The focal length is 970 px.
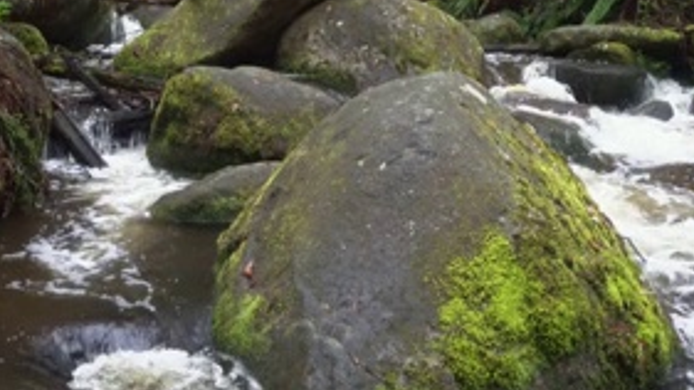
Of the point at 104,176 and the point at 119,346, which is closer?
the point at 119,346

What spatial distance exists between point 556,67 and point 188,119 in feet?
16.5

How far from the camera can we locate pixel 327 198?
4134mm

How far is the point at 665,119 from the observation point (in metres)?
9.50

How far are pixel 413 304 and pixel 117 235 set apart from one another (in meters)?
2.64

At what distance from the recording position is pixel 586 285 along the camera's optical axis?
4.03 metres

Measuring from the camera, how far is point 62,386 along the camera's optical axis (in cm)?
416

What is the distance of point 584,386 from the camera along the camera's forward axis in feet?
12.7

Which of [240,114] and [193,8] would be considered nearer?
[240,114]

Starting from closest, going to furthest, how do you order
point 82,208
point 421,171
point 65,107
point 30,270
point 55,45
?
point 421,171 < point 30,270 < point 82,208 < point 65,107 < point 55,45

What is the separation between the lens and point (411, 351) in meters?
3.66

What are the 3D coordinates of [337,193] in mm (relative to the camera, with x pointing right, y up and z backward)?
(-45, 8, -4127)

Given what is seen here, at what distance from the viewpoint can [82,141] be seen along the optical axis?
727 cm

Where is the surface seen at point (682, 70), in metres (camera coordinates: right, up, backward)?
(3.75, 1.41, -11.08)

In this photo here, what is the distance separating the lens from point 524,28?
41.8 feet

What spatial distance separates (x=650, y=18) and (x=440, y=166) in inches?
329

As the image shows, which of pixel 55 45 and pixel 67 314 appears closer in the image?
pixel 67 314

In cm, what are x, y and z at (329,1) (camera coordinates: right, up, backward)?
(-16, 179, -886)

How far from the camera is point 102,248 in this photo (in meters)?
5.61

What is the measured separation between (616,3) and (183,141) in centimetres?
705

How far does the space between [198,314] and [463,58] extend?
188 inches

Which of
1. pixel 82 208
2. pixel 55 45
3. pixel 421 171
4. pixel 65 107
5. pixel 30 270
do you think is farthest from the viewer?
pixel 55 45

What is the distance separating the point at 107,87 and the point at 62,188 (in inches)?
76.8
